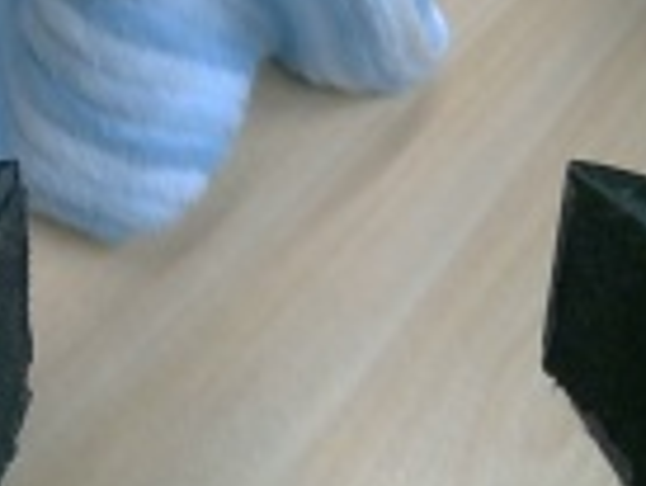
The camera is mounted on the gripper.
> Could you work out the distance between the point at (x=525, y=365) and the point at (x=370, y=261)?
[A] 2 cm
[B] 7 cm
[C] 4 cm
C
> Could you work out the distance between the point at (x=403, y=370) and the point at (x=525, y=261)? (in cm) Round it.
5 cm
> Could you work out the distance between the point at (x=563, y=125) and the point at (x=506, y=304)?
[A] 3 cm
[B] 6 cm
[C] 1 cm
B
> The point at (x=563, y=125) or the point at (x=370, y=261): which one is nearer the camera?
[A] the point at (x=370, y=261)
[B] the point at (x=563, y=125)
A
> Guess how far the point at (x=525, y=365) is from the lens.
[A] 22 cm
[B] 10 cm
A
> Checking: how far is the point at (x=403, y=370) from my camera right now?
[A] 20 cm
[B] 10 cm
A
